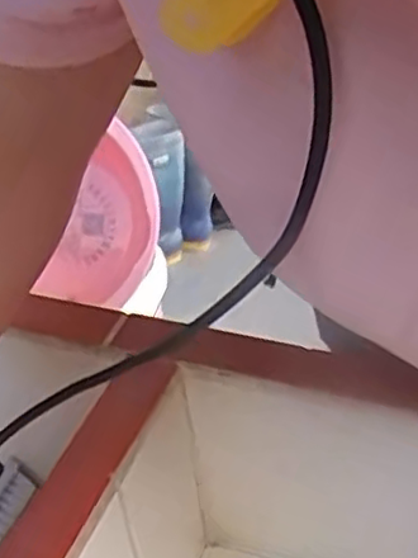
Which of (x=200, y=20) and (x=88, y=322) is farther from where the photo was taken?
(x=88, y=322)

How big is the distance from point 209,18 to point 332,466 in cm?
45.8

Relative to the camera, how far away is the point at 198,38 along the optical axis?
0.197 meters

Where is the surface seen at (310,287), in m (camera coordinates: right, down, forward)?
(0.035, 0.003, 0.265)

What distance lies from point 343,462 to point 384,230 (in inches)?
15.19

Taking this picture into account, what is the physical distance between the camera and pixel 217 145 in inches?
9.55

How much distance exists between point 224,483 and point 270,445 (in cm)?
4.5

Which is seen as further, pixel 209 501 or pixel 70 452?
pixel 209 501

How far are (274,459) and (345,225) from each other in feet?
1.270

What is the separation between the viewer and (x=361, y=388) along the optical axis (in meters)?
0.457

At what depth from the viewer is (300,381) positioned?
469 millimetres

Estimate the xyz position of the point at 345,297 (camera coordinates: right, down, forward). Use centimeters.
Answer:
(4.5, 0.6, 26.1)

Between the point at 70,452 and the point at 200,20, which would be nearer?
the point at 200,20

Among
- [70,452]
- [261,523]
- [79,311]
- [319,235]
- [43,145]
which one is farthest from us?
[261,523]

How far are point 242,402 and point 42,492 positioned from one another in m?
0.243

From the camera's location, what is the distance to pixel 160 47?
0.778 feet

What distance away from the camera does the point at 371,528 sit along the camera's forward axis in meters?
0.564

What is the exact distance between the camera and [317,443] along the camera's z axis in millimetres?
602

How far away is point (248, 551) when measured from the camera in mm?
569

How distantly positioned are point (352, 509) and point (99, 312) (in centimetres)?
23.8

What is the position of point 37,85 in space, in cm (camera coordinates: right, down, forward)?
(-6.5, -7.4, 30.5)

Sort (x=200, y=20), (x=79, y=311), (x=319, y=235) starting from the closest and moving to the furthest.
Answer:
(x=200, y=20)
(x=319, y=235)
(x=79, y=311)

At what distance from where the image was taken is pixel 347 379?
1.511 ft
